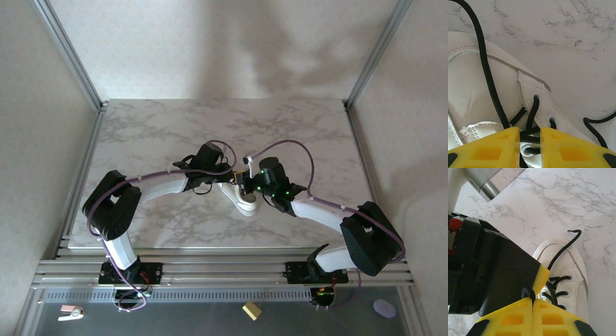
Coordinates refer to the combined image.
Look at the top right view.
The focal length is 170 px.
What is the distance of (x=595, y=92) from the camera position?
8.74 inches

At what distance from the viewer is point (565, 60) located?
0.202m

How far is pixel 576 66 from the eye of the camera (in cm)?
20.9

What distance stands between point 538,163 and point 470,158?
60 mm

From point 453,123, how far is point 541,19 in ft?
0.470

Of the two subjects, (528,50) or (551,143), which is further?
(528,50)

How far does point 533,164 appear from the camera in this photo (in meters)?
0.110

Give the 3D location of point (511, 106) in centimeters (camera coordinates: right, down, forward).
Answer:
(-1.3, 1.5, 11.0)

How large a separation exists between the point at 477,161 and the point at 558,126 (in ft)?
0.223

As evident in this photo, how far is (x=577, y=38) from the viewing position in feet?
0.699

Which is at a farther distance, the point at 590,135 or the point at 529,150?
the point at 590,135

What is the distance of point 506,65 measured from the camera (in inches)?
4.54

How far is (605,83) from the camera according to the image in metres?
0.232

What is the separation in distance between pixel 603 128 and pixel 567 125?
0.128 metres

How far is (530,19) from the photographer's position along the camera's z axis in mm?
183

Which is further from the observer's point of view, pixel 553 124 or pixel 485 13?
pixel 485 13

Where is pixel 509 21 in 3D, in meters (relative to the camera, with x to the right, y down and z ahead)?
(-0.023, -0.063, 0.171)
